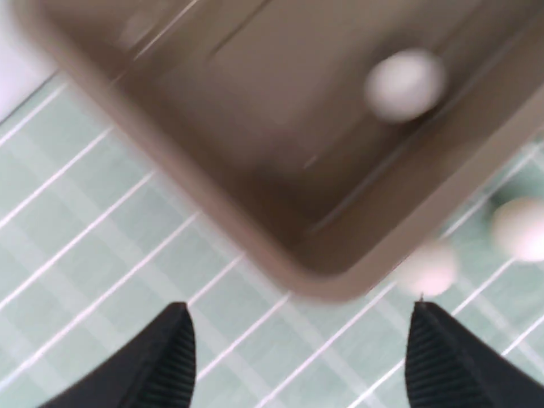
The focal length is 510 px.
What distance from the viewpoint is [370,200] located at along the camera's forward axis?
298mm

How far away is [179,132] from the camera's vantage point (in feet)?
1.049

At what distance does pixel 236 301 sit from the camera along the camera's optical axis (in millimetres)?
315

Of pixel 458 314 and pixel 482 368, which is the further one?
pixel 458 314

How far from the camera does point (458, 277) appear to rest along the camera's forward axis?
31.6 cm

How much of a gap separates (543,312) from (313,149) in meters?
0.176

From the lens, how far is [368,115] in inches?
12.61

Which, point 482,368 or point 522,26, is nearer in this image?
point 482,368

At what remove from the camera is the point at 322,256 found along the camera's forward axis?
0.870ft

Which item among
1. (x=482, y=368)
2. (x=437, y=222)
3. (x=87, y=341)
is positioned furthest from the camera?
(x=87, y=341)

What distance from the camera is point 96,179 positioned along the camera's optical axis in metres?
0.319

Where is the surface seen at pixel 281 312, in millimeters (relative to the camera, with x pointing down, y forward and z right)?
(67, 315, 6)

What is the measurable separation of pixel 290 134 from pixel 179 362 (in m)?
0.232

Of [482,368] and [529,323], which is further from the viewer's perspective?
[529,323]

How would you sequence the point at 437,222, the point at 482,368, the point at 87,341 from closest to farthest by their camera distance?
the point at 482,368, the point at 437,222, the point at 87,341

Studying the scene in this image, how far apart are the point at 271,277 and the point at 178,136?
0.134m

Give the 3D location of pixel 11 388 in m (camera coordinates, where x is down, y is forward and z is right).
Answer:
(0.111, 0.313, -0.156)

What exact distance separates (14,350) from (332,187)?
0.216m

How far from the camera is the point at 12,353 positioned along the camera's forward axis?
1.029 feet

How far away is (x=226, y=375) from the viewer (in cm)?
31.3

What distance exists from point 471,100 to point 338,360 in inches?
6.94

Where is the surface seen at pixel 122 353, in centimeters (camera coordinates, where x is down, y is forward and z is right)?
(2.6, 9.1, -2.6)

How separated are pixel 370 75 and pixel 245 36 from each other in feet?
0.271
